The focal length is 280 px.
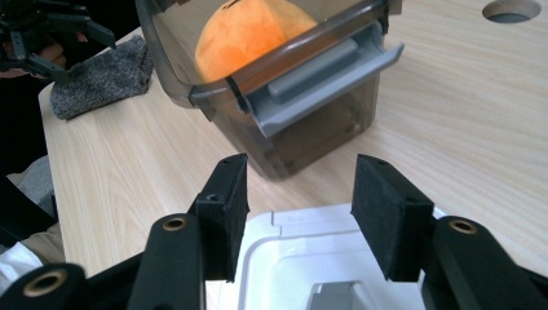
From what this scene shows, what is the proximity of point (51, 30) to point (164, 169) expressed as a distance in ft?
0.89

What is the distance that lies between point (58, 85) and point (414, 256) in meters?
0.55

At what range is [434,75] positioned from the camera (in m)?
0.28

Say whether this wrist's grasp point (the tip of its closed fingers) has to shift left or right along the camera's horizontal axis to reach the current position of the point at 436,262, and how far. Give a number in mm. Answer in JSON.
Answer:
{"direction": "right", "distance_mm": 29}

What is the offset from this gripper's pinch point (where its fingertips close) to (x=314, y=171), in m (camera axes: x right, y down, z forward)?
(0.028, 0.008, 0.141)

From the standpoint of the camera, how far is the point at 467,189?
0.673ft

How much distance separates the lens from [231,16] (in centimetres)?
24.1

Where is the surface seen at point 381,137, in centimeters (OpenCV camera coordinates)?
(9.7, -1.6, 25.3)

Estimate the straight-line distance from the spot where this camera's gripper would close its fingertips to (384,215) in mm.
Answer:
41

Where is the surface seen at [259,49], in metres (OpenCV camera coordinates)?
(-0.011, -0.080, 0.214)

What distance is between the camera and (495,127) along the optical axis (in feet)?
0.74

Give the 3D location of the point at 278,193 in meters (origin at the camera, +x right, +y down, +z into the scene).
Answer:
(0.004, 0.034, 0.251)

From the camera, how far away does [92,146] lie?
0.38 m

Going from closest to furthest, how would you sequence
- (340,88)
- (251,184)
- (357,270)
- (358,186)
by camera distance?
(358,186)
(340,88)
(357,270)
(251,184)

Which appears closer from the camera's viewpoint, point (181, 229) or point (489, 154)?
point (181, 229)

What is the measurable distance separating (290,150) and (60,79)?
314 millimetres

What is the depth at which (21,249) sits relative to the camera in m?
0.39

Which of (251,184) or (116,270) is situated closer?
(116,270)

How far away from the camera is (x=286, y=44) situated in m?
0.16

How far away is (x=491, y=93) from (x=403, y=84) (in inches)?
2.88

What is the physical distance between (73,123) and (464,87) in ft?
1.70

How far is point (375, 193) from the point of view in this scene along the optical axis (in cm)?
8.6

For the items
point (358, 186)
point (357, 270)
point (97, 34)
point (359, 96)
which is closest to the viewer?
point (358, 186)

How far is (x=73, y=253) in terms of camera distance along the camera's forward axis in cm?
28.0

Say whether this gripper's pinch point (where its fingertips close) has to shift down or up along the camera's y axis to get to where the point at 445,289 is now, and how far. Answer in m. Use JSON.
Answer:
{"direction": "down", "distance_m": 0.024}

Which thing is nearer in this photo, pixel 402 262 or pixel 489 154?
pixel 402 262

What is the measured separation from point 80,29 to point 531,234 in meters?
0.54
